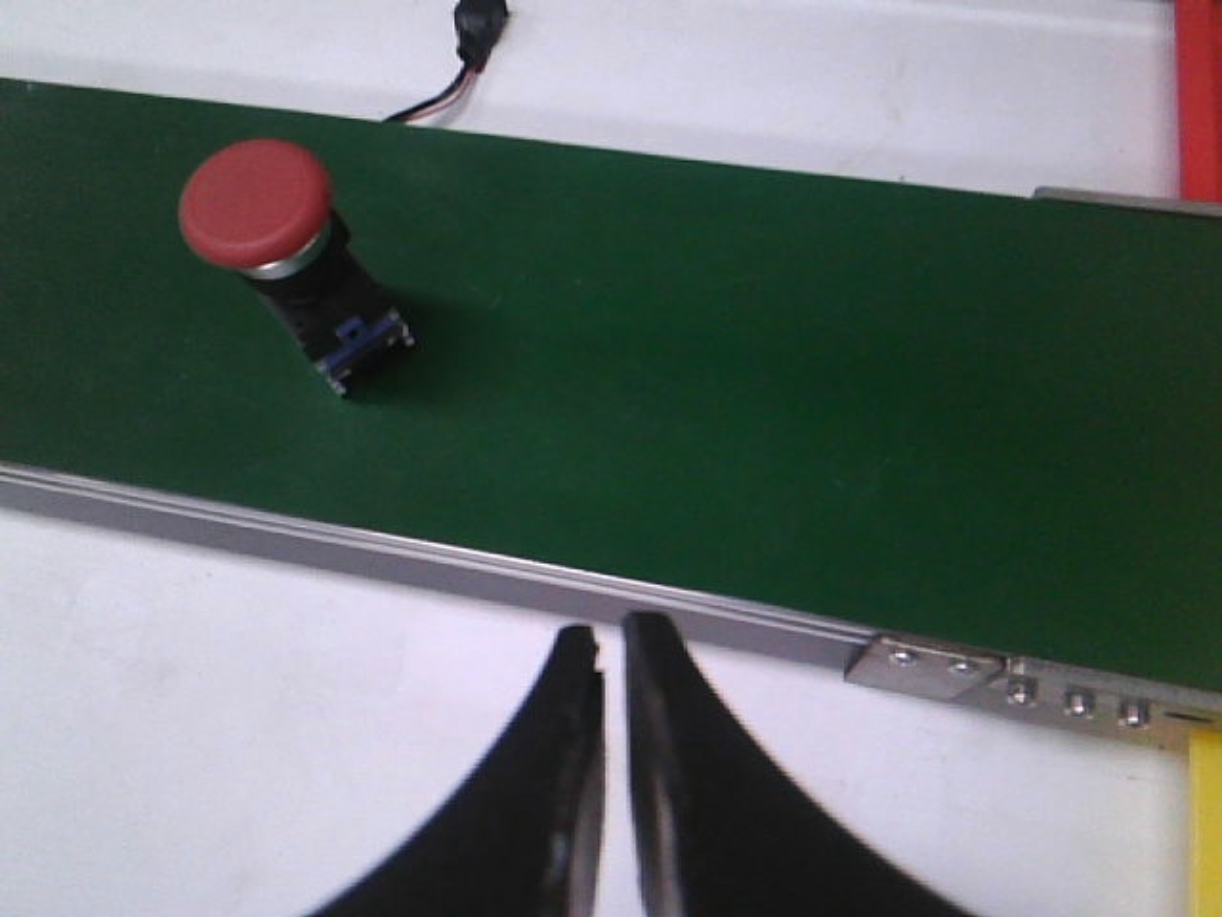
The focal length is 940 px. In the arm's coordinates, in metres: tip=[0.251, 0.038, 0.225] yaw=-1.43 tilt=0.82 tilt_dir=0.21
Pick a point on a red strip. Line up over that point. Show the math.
Red strip: pixel (1200, 96)
Spot straight below the gripper: (670, 801)
Gap right in the picture: about 0.209 m
Gap up in the picture: about 0.248 m
Picture right, in the arm's axes = (cos(yaw), sin(yaw)) = (cos(-1.43), sin(-1.43)) = (0.140, -0.990)
Picture up, in the arm's axes = (-sin(yaw), cos(yaw)) = (0.990, 0.140)
Move = gap right * picture right + gap up * picture up = 0.209 * (0.140, -0.990) + 0.248 * (0.990, 0.140) = (0.275, -0.172) m
Goal = tip + move = (0.251, 0.038) + (0.275, -0.172) = (0.526, -0.134) m
Distance to move = sqrt(0.275^2 + (-0.172)^2) = 0.324 m
Already lined up (within 0.02 m)? 0.324 >= 0.02, so no
